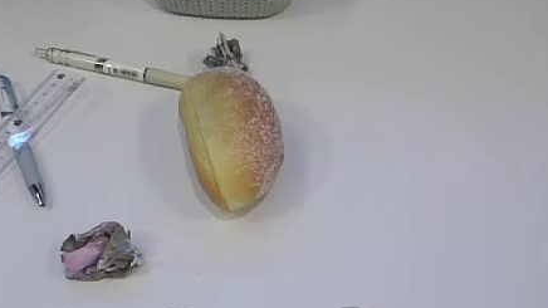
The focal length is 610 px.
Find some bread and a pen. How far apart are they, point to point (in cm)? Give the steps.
Bread: at (229, 116), depth: about 37.9 cm
Pen: at (3, 89), depth: about 46.6 cm
Difference in the image plane: about 17.8 cm
Depth difference = 46.6 - 37.9 = 8.7 cm
Total distance = sqrt(difference in the image plane^2 + depth difference^2) = sqrt(17.8^2 + 8.7^2) = 19.8 cm
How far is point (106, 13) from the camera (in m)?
0.540
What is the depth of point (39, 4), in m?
0.547
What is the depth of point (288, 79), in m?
0.490
